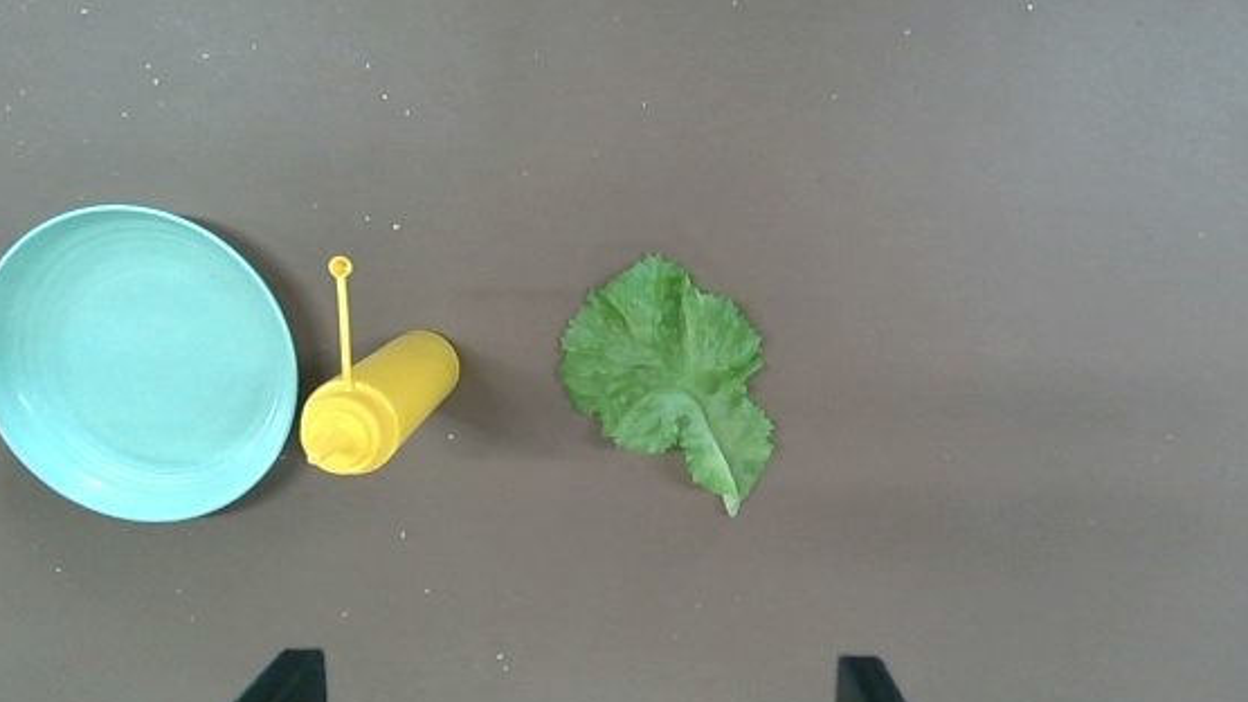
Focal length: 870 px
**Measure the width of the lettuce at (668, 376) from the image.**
Roughly 14.5 centimetres.

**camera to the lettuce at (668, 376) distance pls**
54.3 centimetres from the camera.

